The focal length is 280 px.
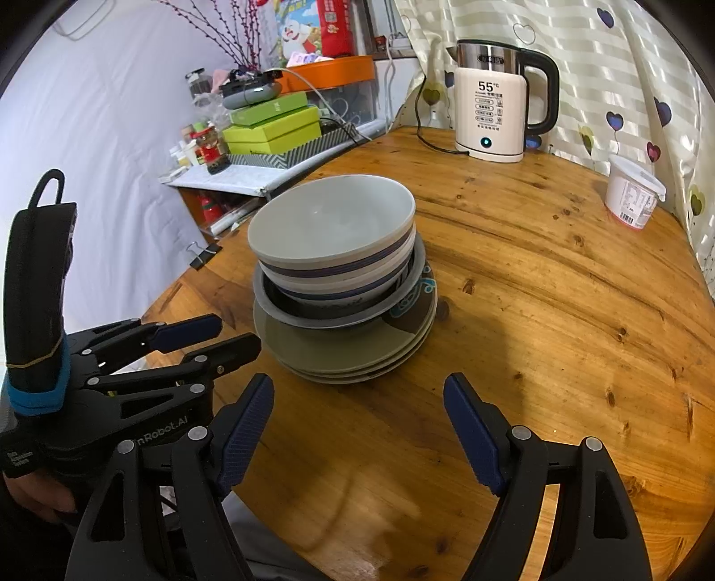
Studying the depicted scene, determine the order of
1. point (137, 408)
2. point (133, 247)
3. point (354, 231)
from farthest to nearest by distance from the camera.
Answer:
1. point (133, 247)
2. point (354, 231)
3. point (137, 408)

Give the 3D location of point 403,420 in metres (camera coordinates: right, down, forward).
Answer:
(0.032, 0.080, 0.175)

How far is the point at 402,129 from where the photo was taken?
59.0 centimetres

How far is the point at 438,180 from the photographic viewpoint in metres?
0.38

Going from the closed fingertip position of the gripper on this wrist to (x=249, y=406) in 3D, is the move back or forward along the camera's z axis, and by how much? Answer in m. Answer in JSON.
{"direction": "back", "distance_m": 0.043}

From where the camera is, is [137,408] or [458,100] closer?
[137,408]

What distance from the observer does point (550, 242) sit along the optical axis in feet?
0.85

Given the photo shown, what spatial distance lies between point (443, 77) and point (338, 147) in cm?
32.7

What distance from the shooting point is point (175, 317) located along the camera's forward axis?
282 mm

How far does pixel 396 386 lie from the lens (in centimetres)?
19.2

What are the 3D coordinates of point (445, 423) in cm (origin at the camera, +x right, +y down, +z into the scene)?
(6.0, 8.1, 16.8)

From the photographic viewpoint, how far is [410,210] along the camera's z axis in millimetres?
155

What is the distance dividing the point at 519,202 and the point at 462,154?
0.617 ft

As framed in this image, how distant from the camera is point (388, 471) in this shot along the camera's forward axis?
0.504 ft

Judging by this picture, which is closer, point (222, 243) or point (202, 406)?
point (202, 406)

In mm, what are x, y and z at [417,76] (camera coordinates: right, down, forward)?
(139, -522, 461)

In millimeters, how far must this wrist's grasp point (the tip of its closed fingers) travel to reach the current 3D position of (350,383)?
74

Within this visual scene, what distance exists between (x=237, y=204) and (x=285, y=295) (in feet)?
3.21

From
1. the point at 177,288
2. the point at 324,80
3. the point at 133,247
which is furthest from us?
the point at 133,247

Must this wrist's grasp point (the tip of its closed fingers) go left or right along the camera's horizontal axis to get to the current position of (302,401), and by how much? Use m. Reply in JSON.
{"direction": "left", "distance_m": 0.043}

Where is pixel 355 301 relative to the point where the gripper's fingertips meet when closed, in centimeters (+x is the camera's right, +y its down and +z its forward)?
(-0.2, -3.8, 3.0)

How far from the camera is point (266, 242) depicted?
165 millimetres

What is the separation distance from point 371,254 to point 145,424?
131mm

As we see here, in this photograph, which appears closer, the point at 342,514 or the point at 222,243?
the point at 342,514

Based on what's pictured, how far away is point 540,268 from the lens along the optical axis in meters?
0.24

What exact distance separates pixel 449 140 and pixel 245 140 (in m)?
0.48

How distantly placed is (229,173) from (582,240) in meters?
0.74
